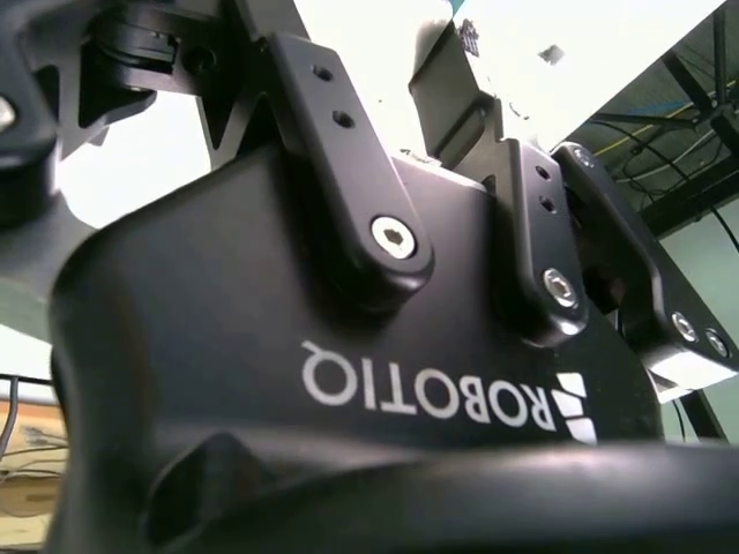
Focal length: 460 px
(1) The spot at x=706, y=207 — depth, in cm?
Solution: ~106.5 cm.
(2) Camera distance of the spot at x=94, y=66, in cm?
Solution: ~10.4 cm.
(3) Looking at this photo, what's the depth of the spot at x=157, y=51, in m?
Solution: ~0.107 m.
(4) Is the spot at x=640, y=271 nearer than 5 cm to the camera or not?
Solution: No.
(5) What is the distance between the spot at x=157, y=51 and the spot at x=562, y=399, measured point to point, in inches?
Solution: ~4.6 in.
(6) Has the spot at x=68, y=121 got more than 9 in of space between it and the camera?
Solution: No.
